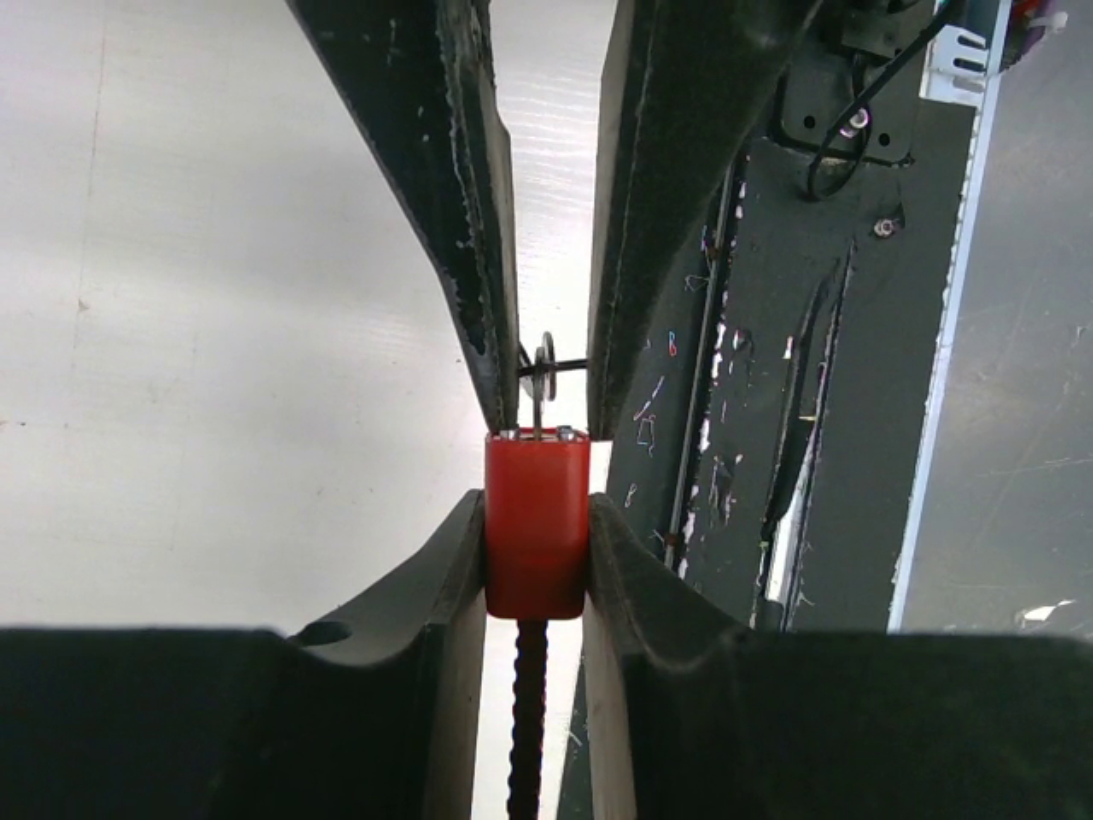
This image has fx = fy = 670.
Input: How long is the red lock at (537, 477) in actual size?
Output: I'd guess 30 millimeters.
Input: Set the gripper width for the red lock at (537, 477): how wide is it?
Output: 17 millimeters
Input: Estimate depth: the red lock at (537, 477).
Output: 110 millimeters or so.
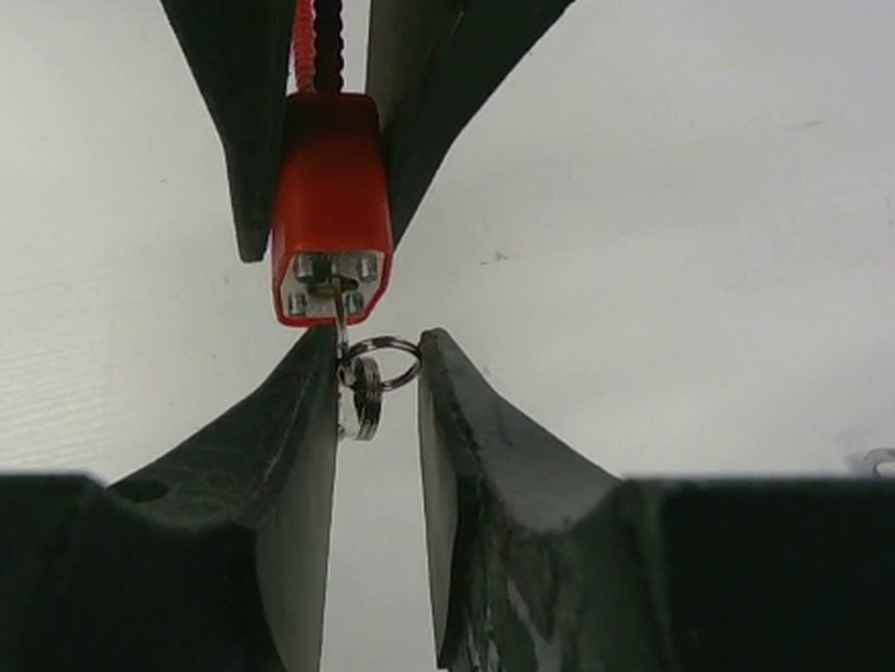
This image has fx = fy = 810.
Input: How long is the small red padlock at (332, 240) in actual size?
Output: I'd guess 39 millimeters.
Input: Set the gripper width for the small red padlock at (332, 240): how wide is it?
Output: 18 millimeters
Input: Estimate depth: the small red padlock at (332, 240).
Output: 126 millimeters or so.
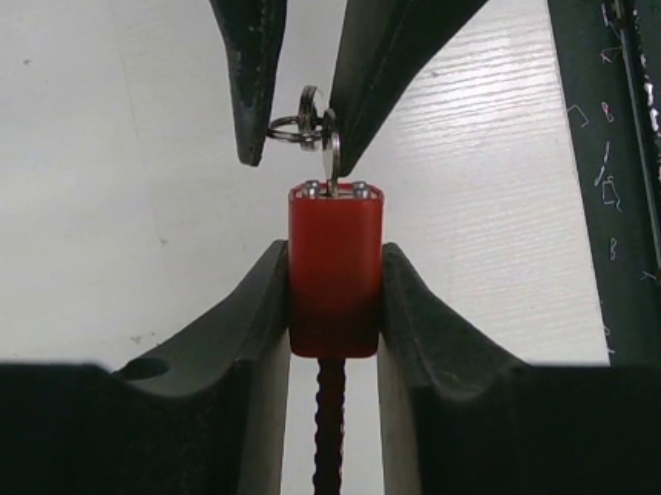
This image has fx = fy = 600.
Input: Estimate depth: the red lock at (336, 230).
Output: 110 millimeters or so.
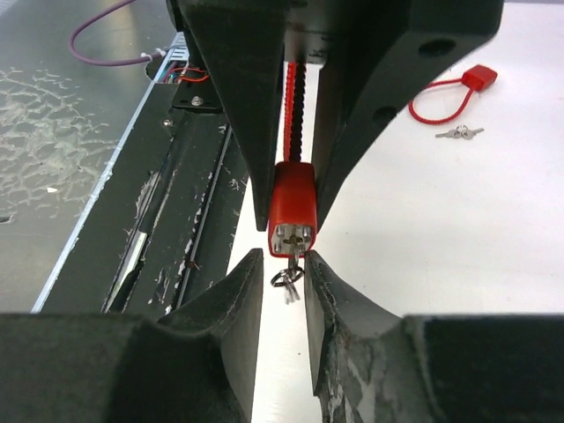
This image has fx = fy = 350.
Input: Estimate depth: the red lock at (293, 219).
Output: 132 millimeters or so.
